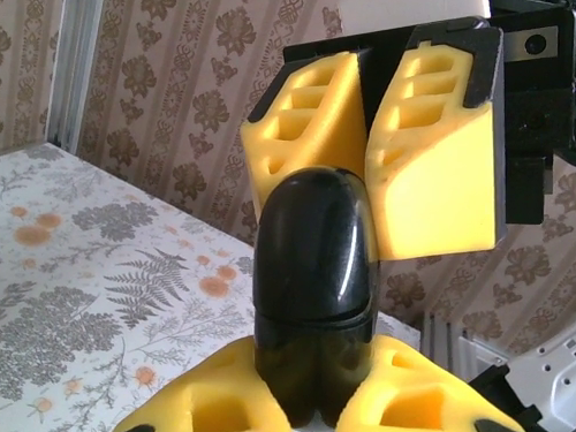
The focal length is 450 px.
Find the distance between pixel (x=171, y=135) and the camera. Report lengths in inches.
31.0
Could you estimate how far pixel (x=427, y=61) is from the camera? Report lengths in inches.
4.7
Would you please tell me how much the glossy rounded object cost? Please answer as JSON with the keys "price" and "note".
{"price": null, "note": "The price can't be determined from the photo."}
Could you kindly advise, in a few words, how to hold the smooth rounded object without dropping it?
Grip its sides firmly but gently.
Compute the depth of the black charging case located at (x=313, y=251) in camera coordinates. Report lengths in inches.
2.8
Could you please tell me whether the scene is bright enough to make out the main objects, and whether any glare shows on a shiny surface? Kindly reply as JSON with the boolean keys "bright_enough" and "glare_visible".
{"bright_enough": true, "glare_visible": true}
